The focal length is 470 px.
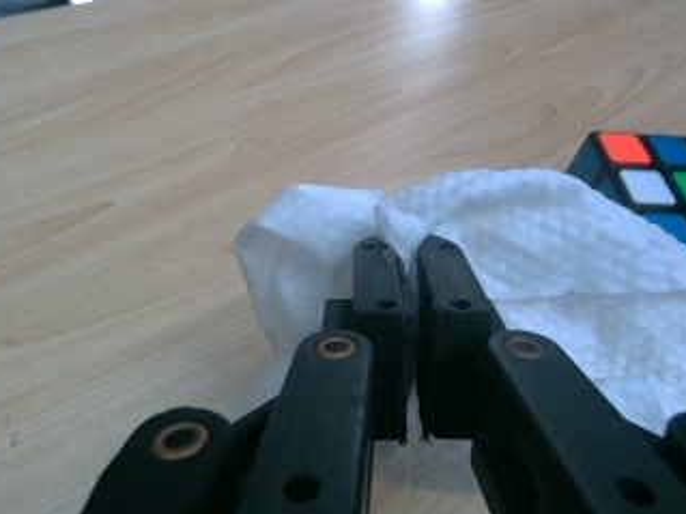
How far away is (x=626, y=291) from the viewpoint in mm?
107

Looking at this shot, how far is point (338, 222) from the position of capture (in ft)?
0.39

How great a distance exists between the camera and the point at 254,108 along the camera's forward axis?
27.0 cm

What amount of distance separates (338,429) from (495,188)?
0.08 metres

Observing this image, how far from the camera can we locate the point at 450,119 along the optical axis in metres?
0.27

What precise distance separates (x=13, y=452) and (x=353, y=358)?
15.2 centimetres

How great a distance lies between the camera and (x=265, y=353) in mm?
183

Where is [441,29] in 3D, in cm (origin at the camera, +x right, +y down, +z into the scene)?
(7.1, -16.4, 33.3)

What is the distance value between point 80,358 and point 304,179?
0.13 m

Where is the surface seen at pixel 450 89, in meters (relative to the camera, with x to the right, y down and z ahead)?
(0.067, -0.105, 0.289)

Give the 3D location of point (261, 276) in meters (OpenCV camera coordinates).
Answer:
(-0.022, 0.005, 0.125)

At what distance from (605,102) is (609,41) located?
0.08 metres

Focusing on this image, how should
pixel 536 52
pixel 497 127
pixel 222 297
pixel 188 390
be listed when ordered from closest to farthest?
1. pixel 188 390
2. pixel 222 297
3. pixel 497 127
4. pixel 536 52

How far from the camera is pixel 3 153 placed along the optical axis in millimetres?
241

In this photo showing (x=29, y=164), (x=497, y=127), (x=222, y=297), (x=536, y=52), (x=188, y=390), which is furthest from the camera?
(x=536, y=52)

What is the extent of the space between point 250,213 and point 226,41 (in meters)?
0.15

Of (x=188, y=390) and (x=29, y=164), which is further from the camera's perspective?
(x=29, y=164)

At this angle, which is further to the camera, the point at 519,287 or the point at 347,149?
the point at 347,149

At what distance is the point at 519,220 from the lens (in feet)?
0.38

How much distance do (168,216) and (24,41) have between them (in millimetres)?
184

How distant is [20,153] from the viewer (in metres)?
0.24

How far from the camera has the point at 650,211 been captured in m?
0.14

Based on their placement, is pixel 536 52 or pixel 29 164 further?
pixel 536 52
